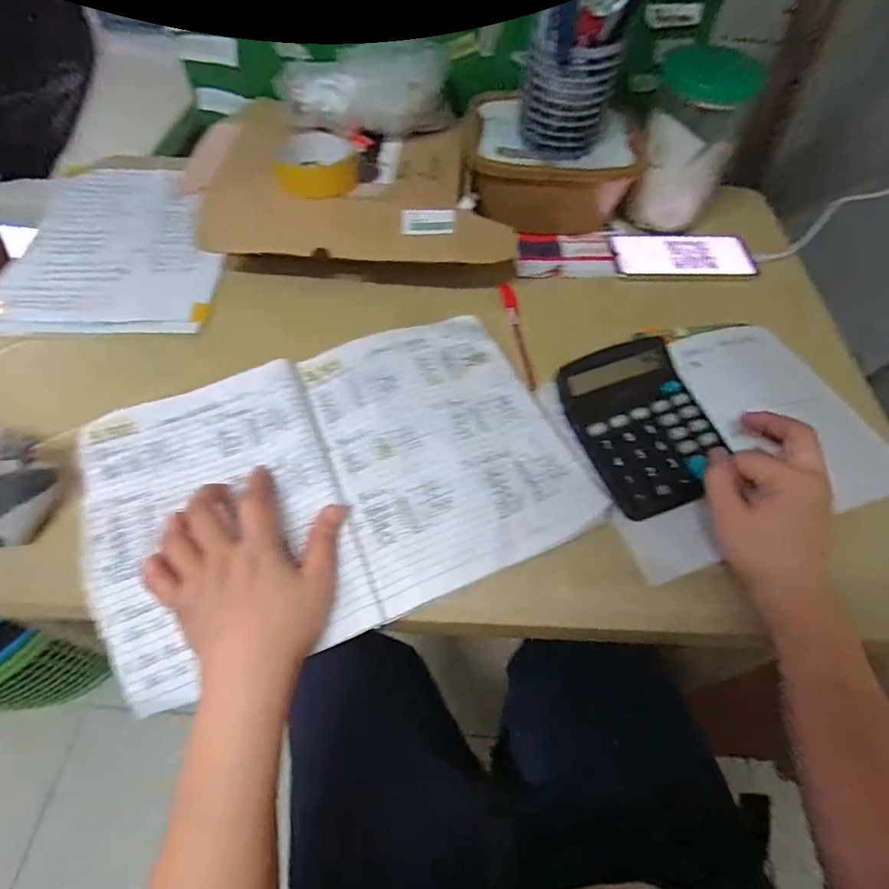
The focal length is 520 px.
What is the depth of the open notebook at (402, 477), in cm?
42.4
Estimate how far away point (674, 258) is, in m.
0.591
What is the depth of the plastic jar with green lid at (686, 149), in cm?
57.1
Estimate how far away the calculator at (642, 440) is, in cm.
43.5
